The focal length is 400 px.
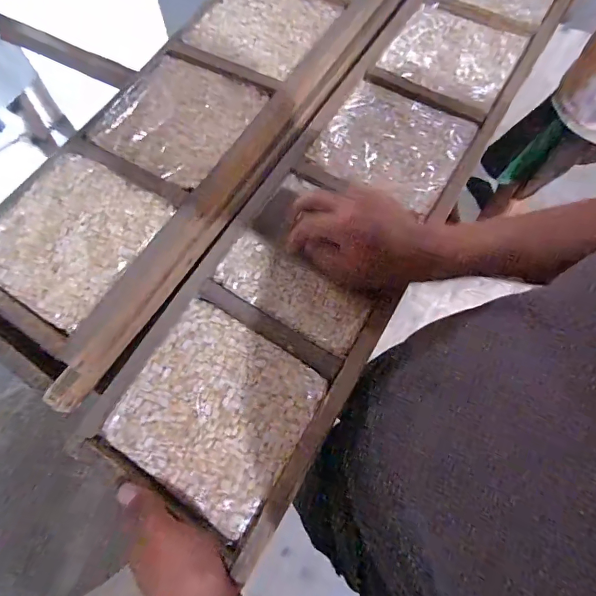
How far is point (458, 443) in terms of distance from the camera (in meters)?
0.40

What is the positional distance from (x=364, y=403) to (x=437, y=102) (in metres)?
0.42

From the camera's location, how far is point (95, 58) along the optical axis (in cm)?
117.1

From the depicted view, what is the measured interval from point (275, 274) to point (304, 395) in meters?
0.14

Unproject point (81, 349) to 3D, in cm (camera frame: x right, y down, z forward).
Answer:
(-20.1, 4.8, 36.2)

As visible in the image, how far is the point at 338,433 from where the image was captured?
40.8cm

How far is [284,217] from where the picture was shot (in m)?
0.48

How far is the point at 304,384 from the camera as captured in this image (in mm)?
417

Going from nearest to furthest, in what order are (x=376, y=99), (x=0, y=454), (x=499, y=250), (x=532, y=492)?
(x=532, y=492)
(x=499, y=250)
(x=376, y=99)
(x=0, y=454)

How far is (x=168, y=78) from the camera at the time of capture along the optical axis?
0.50m

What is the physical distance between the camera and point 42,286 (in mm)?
386

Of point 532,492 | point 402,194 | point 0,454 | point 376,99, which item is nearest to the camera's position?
point 532,492

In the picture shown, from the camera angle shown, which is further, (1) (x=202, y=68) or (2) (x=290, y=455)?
(1) (x=202, y=68)

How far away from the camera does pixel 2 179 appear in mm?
1762

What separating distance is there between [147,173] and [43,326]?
0.649 feet

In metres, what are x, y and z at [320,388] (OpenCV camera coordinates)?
(0.021, 0.092, 0.417)

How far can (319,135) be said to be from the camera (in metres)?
0.52

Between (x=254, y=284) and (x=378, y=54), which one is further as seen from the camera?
(x=378, y=54)

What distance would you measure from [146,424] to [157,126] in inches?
13.66

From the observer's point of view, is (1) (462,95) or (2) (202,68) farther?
(1) (462,95)

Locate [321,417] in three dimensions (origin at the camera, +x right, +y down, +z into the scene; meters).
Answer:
(0.022, 0.118, 0.409)

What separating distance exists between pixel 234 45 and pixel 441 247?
0.38m

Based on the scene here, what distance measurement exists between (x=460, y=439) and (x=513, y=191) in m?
1.01
